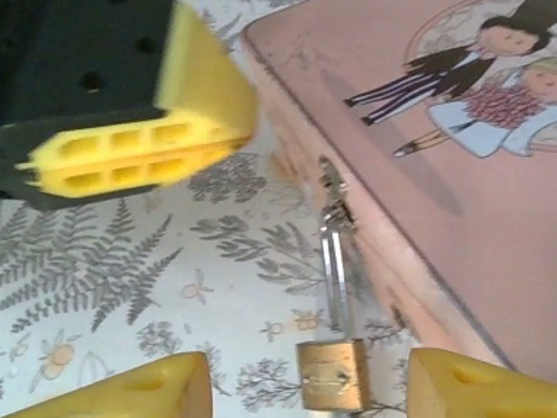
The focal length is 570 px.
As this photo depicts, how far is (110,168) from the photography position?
156 mm

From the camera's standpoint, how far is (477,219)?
17.9 cm

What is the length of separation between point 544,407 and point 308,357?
16.3 centimetres

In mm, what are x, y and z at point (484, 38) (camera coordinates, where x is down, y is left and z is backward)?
(-76, -92, -244)

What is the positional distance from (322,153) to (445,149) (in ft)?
0.15

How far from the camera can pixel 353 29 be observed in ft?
0.89

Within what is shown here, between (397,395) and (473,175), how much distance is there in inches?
3.90

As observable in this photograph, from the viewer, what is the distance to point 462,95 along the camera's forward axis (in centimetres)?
22.1

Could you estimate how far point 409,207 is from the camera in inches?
7.41

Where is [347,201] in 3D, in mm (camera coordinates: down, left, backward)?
(-3, -27, -218)

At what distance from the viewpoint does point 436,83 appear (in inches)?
9.03

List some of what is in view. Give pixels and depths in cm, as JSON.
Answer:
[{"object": "tiny brass padlock", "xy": [331, 375], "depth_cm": 22.3}]

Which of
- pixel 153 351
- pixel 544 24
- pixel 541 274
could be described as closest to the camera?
pixel 541 274

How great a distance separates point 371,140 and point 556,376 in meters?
0.10

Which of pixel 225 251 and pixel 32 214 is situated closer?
pixel 225 251

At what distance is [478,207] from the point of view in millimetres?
182

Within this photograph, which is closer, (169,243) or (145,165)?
(145,165)

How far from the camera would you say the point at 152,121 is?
5.48 inches
